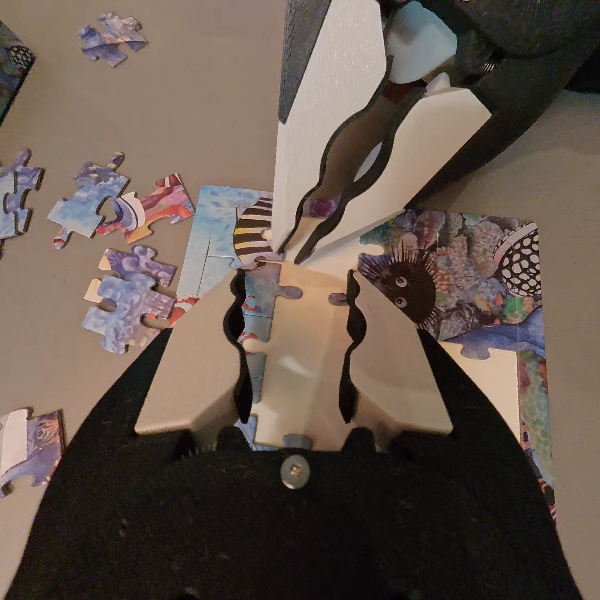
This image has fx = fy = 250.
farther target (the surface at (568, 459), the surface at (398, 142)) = surface at (568, 459)
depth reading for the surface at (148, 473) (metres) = 0.053
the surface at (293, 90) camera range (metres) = 0.090
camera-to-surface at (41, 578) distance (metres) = 0.041
